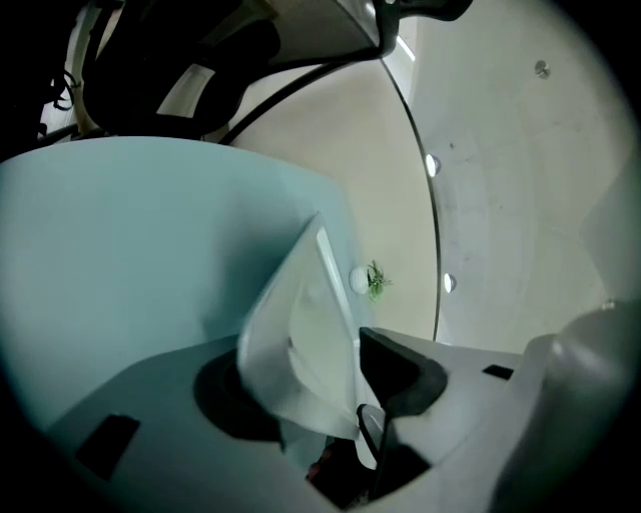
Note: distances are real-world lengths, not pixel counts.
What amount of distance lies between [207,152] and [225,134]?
0.690m

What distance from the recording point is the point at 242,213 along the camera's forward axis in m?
0.111

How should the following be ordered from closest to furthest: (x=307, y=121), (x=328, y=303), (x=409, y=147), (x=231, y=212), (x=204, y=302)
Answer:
(x=204, y=302) → (x=231, y=212) → (x=328, y=303) → (x=409, y=147) → (x=307, y=121)

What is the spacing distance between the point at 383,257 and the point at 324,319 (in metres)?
0.325

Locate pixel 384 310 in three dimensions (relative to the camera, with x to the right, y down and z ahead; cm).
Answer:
(22.4, 20.3, 51.1)

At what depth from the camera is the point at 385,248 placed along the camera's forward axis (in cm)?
44.3

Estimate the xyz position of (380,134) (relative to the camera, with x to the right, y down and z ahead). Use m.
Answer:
(0.158, -0.328, 0.337)

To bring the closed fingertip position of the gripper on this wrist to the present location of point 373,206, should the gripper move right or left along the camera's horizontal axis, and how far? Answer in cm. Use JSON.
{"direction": "right", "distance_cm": 13.9}

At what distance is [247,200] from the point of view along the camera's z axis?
0.117 meters

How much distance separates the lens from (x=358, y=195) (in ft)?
1.377

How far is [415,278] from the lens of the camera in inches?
17.17

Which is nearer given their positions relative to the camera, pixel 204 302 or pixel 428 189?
pixel 204 302

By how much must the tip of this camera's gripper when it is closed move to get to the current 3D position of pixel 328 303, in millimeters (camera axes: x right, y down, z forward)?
(0, 20, 112)

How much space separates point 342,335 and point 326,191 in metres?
0.272

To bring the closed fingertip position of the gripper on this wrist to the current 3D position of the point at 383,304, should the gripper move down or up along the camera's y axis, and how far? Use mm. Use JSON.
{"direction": "down", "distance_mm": 124}

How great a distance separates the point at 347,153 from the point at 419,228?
29.9cm

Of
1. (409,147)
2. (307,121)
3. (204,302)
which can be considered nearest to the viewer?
(204,302)

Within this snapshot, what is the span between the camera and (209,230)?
0.282ft

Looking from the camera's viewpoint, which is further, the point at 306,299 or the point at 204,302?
the point at 306,299

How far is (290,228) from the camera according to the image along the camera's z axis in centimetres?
16.5

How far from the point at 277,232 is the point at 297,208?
5.4cm

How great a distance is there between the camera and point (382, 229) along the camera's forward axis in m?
0.428

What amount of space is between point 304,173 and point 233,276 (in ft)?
0.628

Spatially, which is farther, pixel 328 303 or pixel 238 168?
pixel 328 303

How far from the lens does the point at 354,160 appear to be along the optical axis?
1.275 ft

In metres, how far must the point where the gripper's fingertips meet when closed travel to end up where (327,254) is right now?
0.129

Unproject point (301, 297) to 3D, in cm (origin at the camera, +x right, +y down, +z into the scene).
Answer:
(-2.2, 4.7, 16.1)
